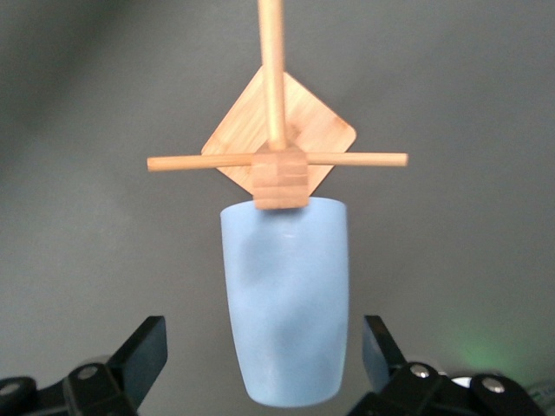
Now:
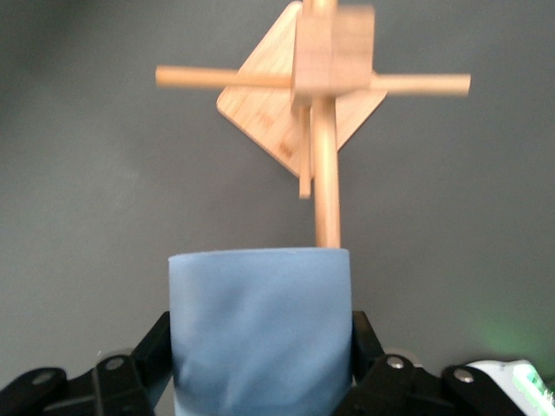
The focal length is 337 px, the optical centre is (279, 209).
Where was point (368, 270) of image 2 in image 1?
[347, 297]
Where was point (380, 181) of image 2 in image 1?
[353, 216]
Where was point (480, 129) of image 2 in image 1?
[440, 166]
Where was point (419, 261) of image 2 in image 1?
[393, 286]
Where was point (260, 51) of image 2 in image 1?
[239, 105]
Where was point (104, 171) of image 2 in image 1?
[99, 216]
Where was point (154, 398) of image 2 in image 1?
on the gripper
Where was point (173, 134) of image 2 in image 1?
[163, 181]
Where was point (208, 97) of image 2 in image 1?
[194, 146]
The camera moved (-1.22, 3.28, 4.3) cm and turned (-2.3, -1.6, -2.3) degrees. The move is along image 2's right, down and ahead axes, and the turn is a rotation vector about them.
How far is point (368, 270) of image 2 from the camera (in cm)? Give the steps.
Match in image 1: (347, 297)
Lens distortion: small
Corrected for the turn = (347, 297) rotated by (2.3, 1.6, 2.3) degrees = (353, 286)
Shift in y = 286 - 270 = 16 px
Pixels from centre = 286 - 209 = 77 px
Depth = (focal length * move down - pixels from centre * move ahead) / shift = (337 * 3.28 - 77 * 4.3) / 16 = (1105.36 - 331.1) / 16 = 774.26 / 16 = 48.4 cm
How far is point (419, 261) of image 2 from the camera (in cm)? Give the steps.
Match in image 1: (393, 286)
Lens distortion: small
Corrected for the turn = (393, 286) rotated by (2.3, 1.6, 2.3) degrees = (400, 277)
Shift in x = 400 - 419 = -19 px
Pixels from centre = 400 - 279 = 121 px
Depth = (focal length * move right - pixels from centre * move ahead) / shift = (337 * (-1.22) - 121 * 4.3) / (-19) = (-411.14 - 520.3) / (-19) = -931.44 / (-19) = 49.0 cm
